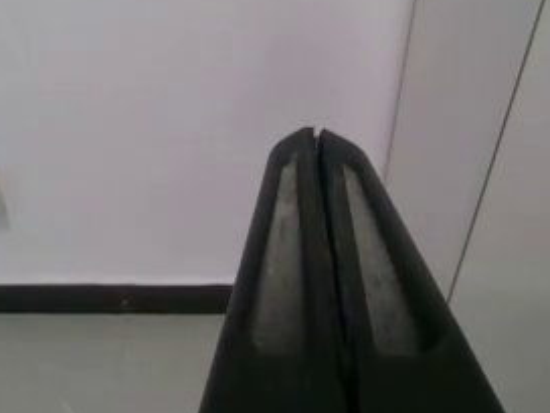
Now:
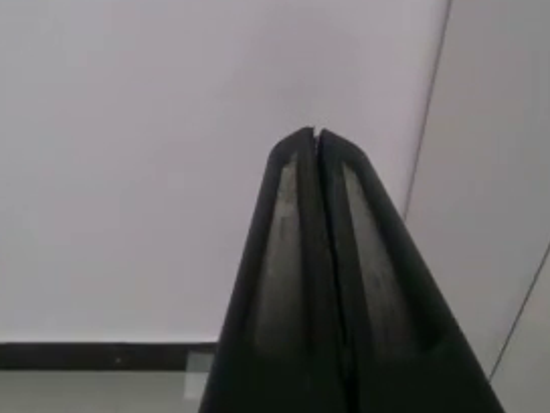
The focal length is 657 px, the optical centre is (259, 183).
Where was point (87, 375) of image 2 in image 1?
[97, 316]
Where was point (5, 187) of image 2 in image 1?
[25, 130]
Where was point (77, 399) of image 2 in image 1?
[88, 337]
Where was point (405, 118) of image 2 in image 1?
[386, 63]
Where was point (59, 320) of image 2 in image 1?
[72, 262]
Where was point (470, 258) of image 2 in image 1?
[440, 174]
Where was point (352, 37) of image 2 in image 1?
out of view
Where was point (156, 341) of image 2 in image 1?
[161, 282]
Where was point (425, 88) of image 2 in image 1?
[403, 35]
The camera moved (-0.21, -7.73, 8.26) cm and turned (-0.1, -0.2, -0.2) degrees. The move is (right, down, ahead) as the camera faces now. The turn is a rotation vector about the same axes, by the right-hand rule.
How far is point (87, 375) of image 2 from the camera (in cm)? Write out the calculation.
Match in image 1: (97, 316)
Lens distortion: small
With the camera's turn undone = (97, 316) rotated by (0.1, 0.2, 0.2) degrees = (99, 314)
Shift in y = 314 - 375 = -61 px
Pixels from centre = 314 - 183 = 131 px
Depth = (focal length * move down - pixels from centre * move ahead) / shift = (657 * (-7.73) - 131 * 8.26) / (-61) = (-5078.61 - 1082.06) / (-61) = -6160.67 / (-61) = 101.0 cm
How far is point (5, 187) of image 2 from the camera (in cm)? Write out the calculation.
Match in image 1: (25, 130)
Lens distortion: small
With the camera's turn undone = (25, 130) rotated by (0.1, 0.2, 0.2) degrees = (28, 128)
Shift in y = 128 - 187 = -59 px
Pixels from centre = 128 - 183 = -55 px
Depth = (focal length * move down - pixels from centre * move ahead) / shift = (657 * (-7.73) - (-55) * 8.26) / (-59) = (-5078.61 - (-454.3)) / (-59) = -4624.31 / (-59) = 78.4 cm
